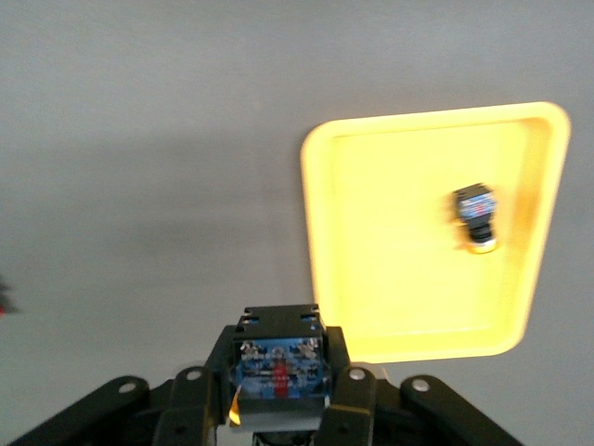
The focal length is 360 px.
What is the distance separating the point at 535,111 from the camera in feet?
1.132

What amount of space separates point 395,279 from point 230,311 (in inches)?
8.97

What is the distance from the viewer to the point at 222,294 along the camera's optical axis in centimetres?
48.3

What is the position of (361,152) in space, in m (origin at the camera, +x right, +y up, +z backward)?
(0.067, 0.077, -0.389)

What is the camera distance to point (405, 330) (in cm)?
50.4

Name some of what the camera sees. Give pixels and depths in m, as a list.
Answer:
- yellow-capped button (278, 366): 0.132 m

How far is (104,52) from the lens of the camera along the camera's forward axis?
0.354 meters

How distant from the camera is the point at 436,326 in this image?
50.1 centimetres

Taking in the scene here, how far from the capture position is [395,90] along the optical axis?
36.5cm

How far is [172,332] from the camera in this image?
51.5 centimetres

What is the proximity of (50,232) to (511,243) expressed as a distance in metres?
0.570

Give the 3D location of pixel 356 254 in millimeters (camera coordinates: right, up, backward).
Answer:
(71, -37, -447)

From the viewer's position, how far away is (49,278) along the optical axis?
47.5 cm

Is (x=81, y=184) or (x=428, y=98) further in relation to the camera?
(x=81, y=184)

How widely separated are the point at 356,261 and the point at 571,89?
0.289 metres

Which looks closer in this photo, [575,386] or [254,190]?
[254,190]

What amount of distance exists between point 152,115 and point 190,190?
8.9 centimetres

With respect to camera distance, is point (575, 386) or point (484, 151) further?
point (575, 386)
